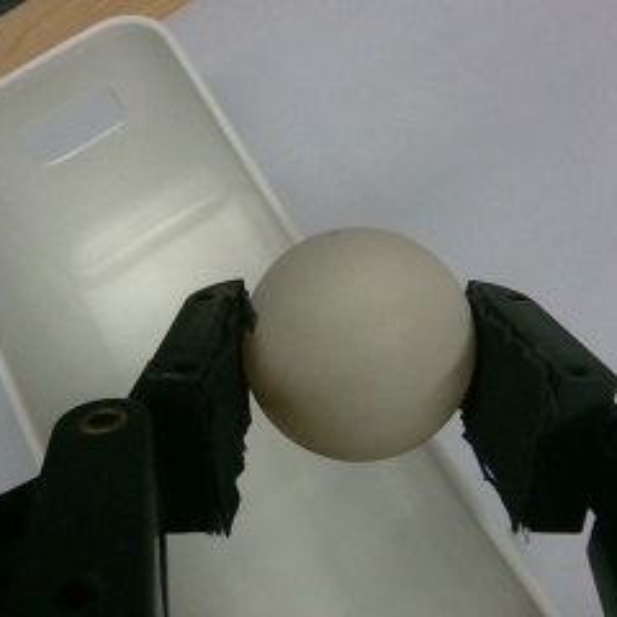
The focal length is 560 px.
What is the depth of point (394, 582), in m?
0.21
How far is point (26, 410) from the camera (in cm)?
15.8
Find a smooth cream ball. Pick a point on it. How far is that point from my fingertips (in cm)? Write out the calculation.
Where the fingertips would meet: at (351, 345), depth ≈ 11.4 cm
Smooth cream ball: at (358, 343), depth ≈ 8.6 cm
Forward = object depth - fingertip depth = 8.6 - 11.4 = -2.8 cm
Right of the fingertips ≈ -0.1 cm
Down from the fingertips ≈ -0.2 cm
Distance = √(forward² + right² + down²) = √((-2.8)² + (-0.1)² + (-0.2)²) = 2.8 cm
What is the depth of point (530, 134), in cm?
26.0
